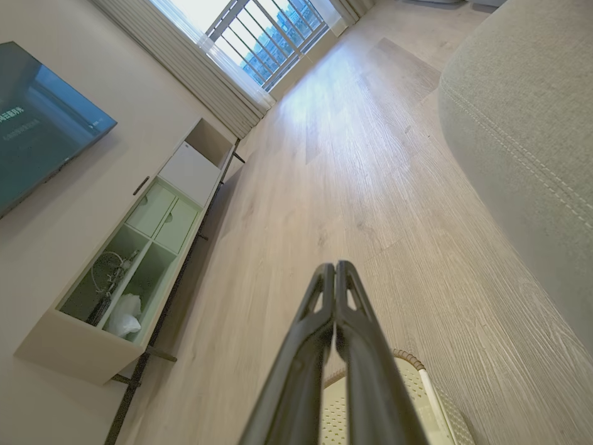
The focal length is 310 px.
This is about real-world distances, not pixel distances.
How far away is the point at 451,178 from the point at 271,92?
3.177 meters

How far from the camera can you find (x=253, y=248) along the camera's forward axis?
1491 millimetres

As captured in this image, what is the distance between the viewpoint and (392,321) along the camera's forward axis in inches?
25.46

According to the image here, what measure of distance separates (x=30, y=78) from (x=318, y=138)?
173.7 cm

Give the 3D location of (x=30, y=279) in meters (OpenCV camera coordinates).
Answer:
(-1.153, 0.248, 1.474)

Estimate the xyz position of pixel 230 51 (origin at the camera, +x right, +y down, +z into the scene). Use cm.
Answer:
(-68.7, -181.9, 340.7)

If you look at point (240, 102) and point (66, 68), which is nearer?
point (66, 68)

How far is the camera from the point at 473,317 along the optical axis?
518mm

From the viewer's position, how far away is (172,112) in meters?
3.037

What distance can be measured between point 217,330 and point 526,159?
1244 millimetres

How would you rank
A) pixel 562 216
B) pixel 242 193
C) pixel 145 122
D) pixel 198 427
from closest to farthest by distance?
pixel 562 216, pixel 198 427, pixel 242 193, pixel 145 122

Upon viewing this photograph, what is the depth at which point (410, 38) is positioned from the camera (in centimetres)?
163.5

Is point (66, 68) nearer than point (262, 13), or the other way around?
point (66, 68)

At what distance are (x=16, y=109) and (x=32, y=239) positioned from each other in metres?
0.748

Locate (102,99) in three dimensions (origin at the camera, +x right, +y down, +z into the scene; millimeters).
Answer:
(-1418, -906, 2453)

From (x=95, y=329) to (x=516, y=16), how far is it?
145.9cm

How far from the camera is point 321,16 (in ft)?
10.171

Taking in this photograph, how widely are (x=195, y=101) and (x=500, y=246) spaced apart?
3543mm

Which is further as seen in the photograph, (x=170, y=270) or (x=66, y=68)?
(x=66, y=68)

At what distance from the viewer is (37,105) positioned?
1.892 m

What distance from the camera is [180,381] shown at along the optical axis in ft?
4.125

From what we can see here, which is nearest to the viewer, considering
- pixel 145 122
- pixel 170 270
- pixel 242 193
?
pixel 170 270

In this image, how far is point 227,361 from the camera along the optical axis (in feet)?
3.522
